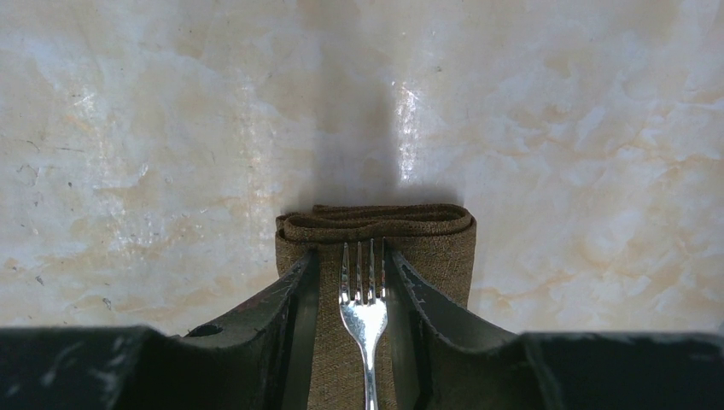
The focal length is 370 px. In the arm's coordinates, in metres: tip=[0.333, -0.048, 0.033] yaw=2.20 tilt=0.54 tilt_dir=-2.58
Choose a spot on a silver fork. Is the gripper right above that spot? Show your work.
Silver fork: pixel (363, 315)
Going straight down, the gripper lands at: (352, 253)
Error right in the picture ≈ 0.004 m
Error up in the picture ≈ -0.028 m
Picture right, in the arm's axes = (cos(yaw), sin(yaw)) = (cos(2.20), sin(2.20)) = (-0.589, 0.808)
Picture up, in the arm's axes = (-sin(yaw), cos(yaw)) = (-0.808, -0.589)
Move = error right * picture right + error up * picture up = 0.004 * (-0.589, 0.808) + (-0.028) * (-0.808, -0.589) = (0.020, 0.020) m
New position = tip + move = (0.333, -0.048) + (0.020, 0.020) = (0.353, -0.028) m
Distance to move = sqrt(0.020^2 + 0.020^2) = 0.028 m
Lined up (within 0.02 m)? 0.028 >= 0.02, so no
